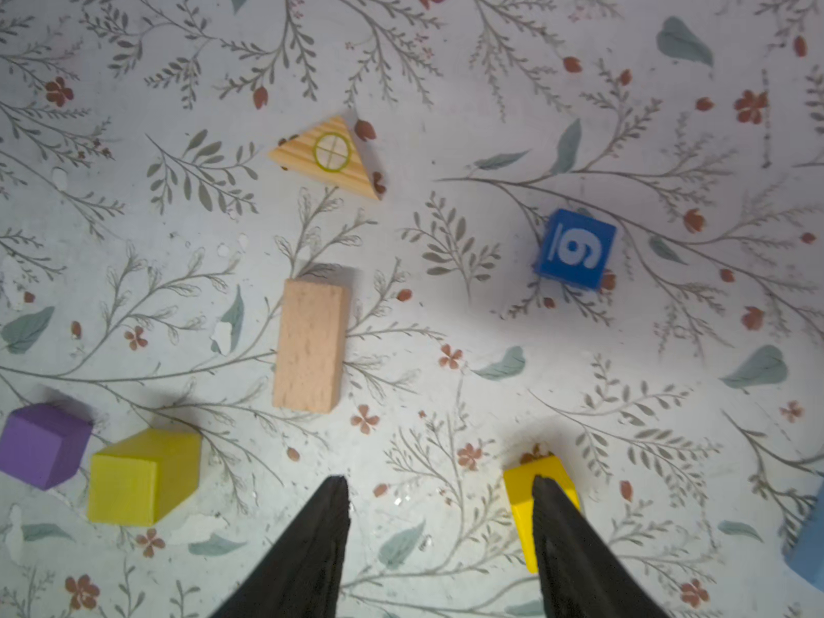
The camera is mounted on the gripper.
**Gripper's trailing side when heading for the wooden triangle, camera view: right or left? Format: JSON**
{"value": "right"}

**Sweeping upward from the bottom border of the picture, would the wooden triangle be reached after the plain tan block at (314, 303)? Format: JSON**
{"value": "yes"}

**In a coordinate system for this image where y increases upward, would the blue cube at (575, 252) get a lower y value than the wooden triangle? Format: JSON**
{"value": "yes"}

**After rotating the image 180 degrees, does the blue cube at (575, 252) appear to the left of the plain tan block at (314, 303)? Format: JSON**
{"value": "yes"}

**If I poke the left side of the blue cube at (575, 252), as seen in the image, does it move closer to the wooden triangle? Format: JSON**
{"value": "no"}

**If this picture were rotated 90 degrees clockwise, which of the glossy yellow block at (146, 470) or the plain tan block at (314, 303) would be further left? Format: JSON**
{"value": "the glossy yellow block"}

